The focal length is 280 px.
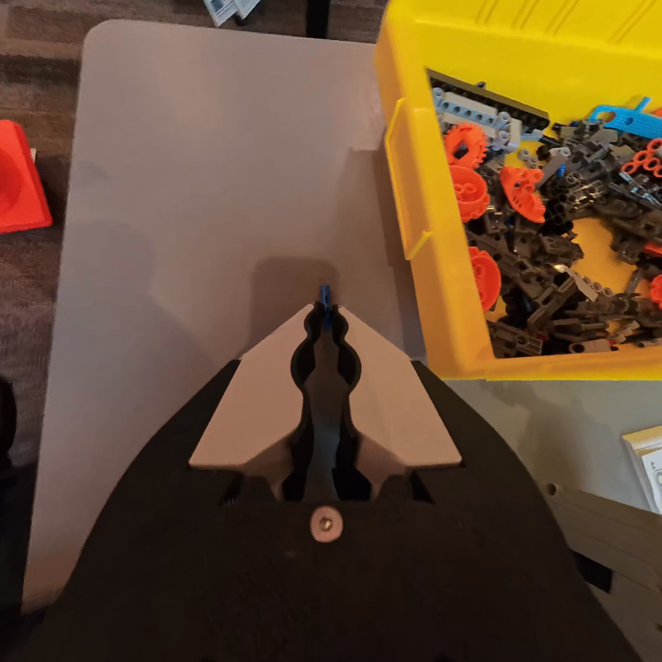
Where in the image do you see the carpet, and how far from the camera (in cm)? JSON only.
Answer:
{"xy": [25, 304], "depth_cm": 77.4}

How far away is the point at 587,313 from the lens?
155 millimetres

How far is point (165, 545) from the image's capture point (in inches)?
1.88

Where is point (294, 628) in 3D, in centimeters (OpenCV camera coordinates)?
(-0.5, 4.2, 3.9)

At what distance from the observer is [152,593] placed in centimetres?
4.2

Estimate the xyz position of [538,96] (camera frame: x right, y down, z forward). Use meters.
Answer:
(0.149, -0.169, 0.200)

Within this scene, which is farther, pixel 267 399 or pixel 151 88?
pixel 151 88

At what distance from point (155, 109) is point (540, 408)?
294 millimetres

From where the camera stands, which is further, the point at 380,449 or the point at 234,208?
the point at 234,208

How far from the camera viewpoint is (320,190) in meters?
0.177

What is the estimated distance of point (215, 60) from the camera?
0.629ft

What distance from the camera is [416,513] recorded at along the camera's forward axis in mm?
52

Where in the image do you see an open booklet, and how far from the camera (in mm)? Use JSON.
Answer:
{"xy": [648, 465], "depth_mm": 157}

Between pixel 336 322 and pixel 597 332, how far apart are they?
0.495 ft

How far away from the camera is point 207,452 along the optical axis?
0.219 ft

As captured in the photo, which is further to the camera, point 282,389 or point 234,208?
point 234,208

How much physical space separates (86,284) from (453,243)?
17.7 centimetres

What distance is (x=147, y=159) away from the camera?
0.536 ft

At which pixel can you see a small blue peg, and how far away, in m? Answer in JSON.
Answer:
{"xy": [324, 295], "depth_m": 0.153}

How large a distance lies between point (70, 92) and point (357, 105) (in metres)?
1.372
